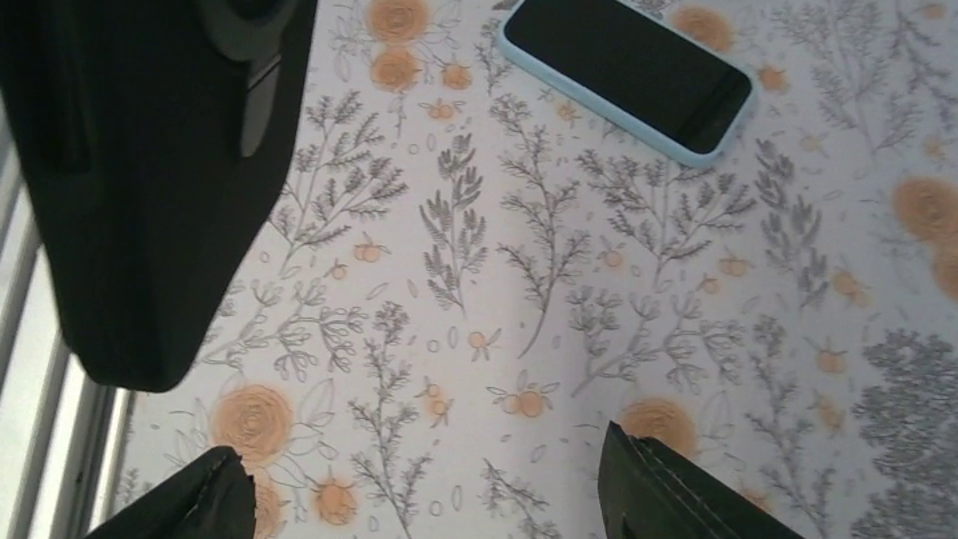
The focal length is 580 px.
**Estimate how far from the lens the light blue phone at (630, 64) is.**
34.4 cm

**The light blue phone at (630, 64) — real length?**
15.0 cm

